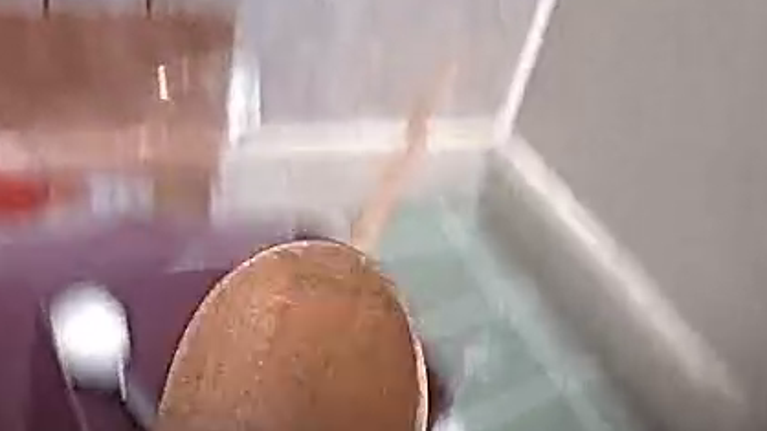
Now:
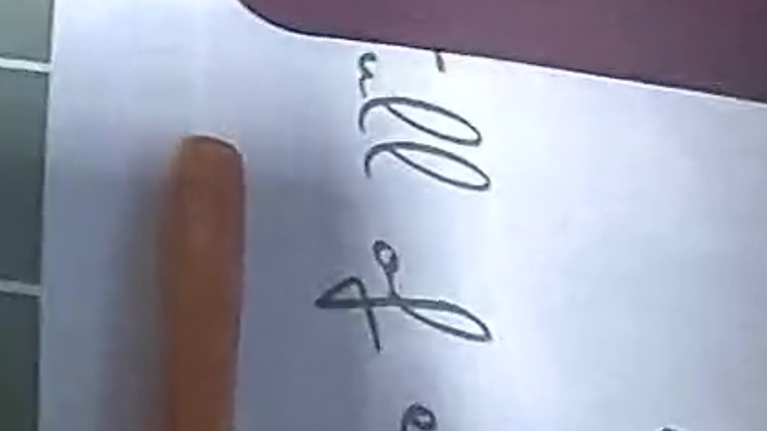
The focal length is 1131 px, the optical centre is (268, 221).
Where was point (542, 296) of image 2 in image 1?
out of view
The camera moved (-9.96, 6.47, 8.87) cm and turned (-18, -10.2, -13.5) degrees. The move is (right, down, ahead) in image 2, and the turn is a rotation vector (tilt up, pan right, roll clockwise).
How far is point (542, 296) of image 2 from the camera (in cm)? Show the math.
In image 1: out of view, so can't triangulate
Depth by eye ≈ 21.4 cm
